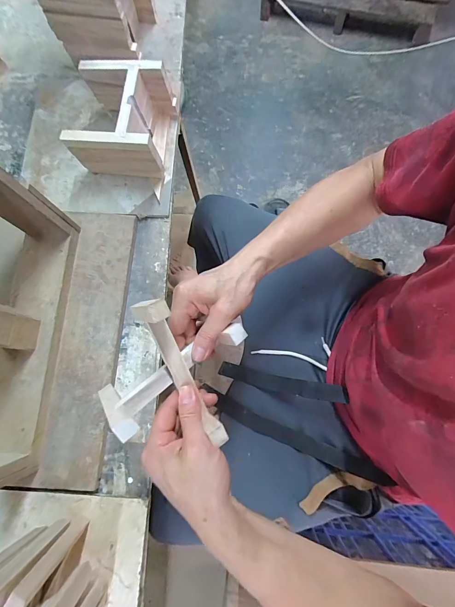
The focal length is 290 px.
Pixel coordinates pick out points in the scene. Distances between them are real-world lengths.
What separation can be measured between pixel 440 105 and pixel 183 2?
1.28 meters

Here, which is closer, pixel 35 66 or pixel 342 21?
pixel 35 66

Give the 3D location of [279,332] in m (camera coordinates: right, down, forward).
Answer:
(0.091, 0.050, 0.509)

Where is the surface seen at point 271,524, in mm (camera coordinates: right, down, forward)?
(45, 226, 299)

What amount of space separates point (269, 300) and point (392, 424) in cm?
28.1

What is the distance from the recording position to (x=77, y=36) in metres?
0.55

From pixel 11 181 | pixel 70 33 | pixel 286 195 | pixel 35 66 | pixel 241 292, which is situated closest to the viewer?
pixel 241 292

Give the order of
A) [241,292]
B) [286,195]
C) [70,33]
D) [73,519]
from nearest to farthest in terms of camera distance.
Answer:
1. [241,292]
2. [73,519]
3. [70,33]
4. [286,195]

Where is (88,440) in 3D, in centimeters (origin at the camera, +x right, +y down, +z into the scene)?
(-21.7, 21.4, 45.6)

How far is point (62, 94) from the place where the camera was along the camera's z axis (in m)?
0.60

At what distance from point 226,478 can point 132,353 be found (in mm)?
286

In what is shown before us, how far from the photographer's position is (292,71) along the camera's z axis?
1344 millimetres

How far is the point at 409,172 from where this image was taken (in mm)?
299

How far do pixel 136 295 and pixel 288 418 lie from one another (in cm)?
33.5

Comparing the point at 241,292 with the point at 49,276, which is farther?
the point at 49,276

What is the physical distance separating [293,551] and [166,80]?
68.9cm

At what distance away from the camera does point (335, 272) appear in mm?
527

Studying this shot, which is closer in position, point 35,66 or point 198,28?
point 35,66

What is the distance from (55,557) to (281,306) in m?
0.45

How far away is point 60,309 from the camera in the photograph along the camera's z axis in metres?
0.49

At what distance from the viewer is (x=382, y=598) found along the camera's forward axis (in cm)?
27.3

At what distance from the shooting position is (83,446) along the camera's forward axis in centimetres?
45.4

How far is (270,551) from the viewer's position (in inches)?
10.71
